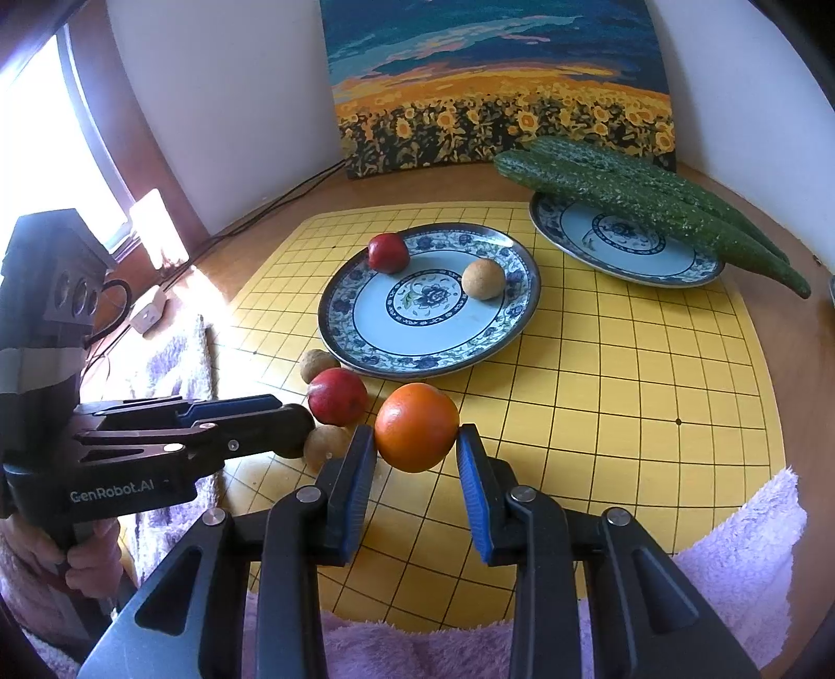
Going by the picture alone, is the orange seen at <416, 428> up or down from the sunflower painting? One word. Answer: Down.
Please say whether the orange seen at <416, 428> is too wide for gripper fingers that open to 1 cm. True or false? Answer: True.
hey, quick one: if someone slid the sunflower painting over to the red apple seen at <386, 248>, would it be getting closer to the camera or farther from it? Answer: Closer.
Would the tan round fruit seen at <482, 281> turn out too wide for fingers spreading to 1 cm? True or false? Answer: True.
